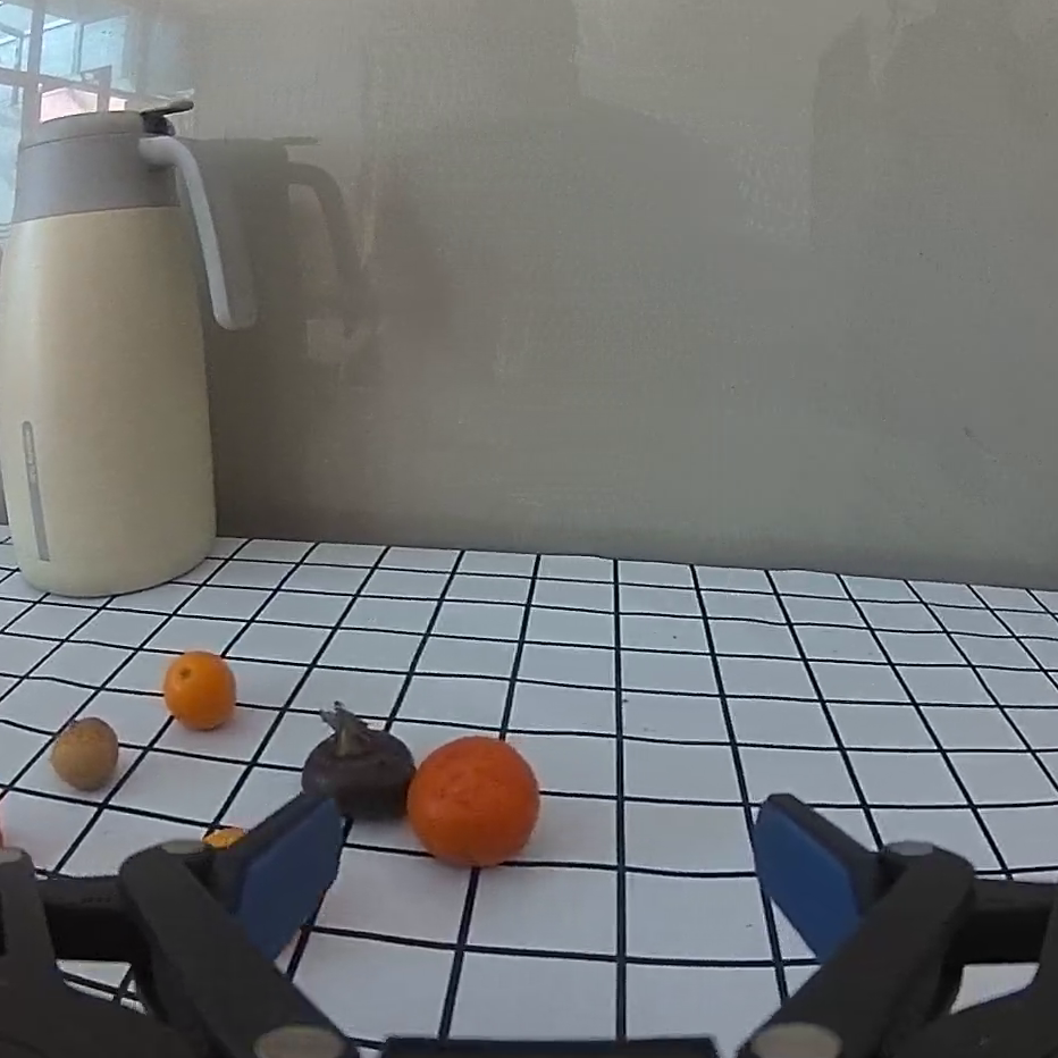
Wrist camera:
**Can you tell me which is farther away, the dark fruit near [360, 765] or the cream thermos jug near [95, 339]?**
The cream thermos jug.

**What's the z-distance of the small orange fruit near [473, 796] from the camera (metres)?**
0.258 metres.

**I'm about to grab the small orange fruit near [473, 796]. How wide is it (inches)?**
1.7 inches.

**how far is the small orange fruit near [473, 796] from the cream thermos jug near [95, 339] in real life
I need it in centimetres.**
32.4 centimetres.

